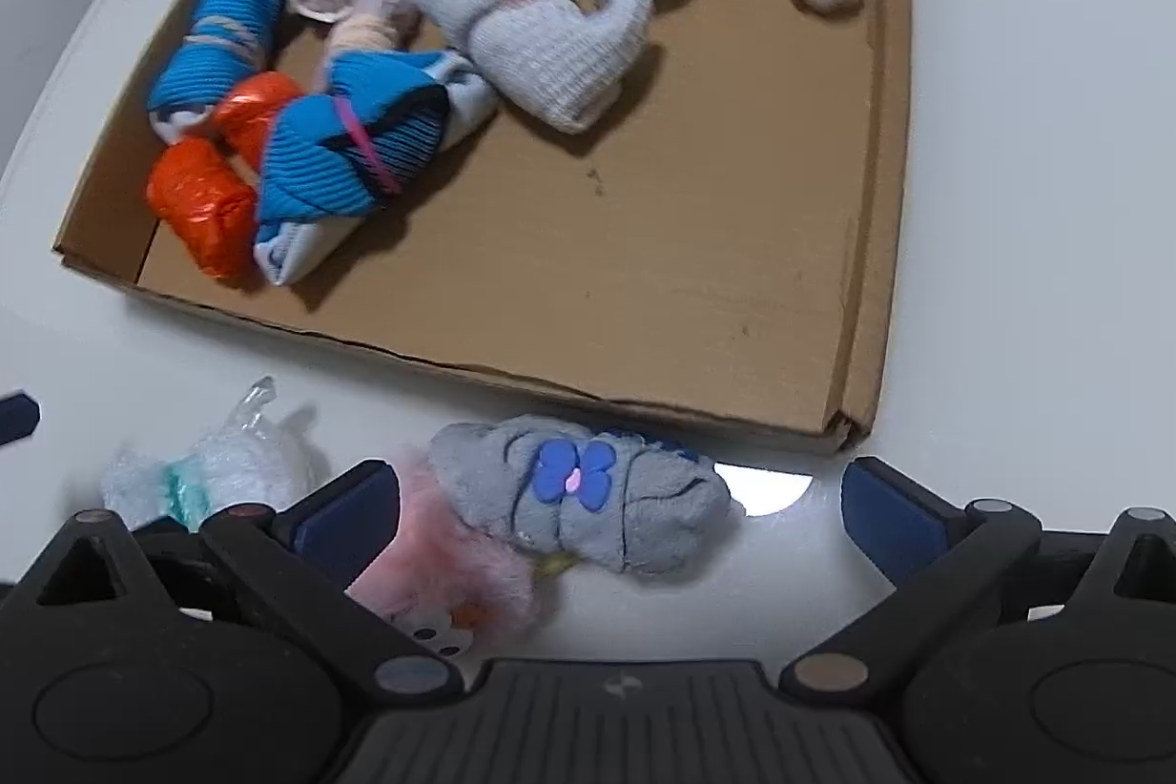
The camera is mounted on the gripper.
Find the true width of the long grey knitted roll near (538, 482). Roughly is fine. 0.03 metres
